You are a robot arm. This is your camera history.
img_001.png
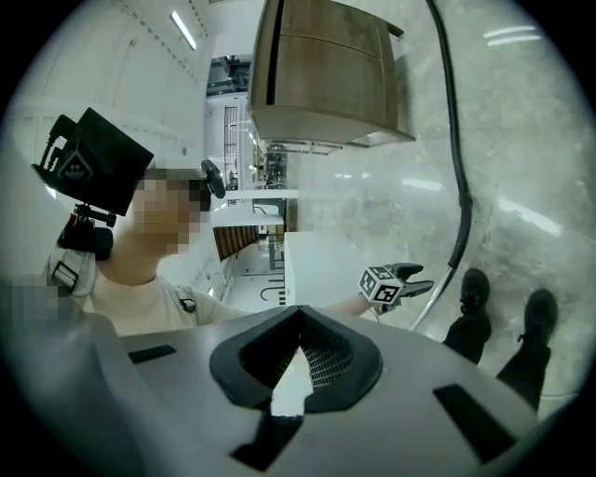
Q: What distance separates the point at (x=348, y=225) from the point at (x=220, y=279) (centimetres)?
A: 480
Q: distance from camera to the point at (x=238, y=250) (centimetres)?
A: 530
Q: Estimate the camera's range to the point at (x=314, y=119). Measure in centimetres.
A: 46
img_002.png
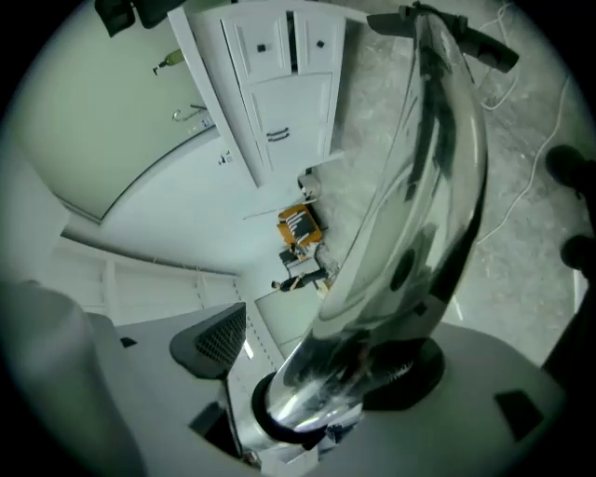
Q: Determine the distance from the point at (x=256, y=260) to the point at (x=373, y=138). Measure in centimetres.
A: 401
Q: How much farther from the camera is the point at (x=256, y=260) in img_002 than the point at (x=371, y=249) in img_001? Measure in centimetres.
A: 318
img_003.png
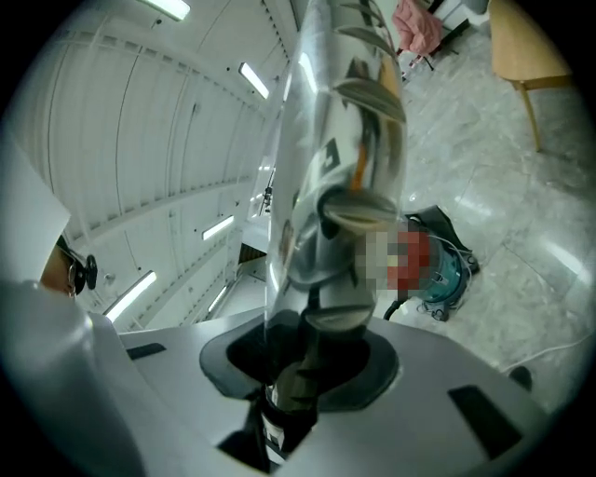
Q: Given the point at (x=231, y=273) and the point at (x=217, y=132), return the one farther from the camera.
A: point at (x=231, y=273)
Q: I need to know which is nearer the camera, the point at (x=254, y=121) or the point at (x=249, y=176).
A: point at (x=254, y=121)
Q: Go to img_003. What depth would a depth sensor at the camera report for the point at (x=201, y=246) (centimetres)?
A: 309
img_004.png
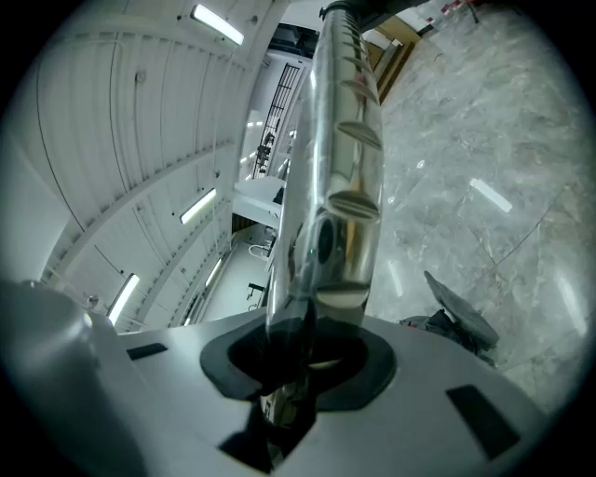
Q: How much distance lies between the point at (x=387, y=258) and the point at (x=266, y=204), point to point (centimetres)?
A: 385
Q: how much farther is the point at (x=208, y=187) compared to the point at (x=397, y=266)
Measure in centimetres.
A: 222
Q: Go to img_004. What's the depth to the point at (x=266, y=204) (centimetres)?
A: 423
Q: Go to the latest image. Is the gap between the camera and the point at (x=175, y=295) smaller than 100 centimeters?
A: no
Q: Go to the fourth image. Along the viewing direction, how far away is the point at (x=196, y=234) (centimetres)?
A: 312
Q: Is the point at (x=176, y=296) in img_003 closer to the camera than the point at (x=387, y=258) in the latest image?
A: no
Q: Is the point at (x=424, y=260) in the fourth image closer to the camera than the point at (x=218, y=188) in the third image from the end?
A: yes
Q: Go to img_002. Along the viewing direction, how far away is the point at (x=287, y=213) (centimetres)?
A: 229
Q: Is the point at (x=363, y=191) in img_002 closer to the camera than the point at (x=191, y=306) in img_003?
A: yes
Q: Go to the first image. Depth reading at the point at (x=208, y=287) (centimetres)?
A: 363
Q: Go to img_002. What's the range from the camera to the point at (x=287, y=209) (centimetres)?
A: 231
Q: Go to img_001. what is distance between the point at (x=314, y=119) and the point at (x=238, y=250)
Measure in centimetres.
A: 552
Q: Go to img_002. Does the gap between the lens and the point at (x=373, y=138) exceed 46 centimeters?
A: yes
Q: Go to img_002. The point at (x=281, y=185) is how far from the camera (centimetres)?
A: 177
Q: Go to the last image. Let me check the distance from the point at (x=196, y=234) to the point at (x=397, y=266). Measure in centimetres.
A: 401
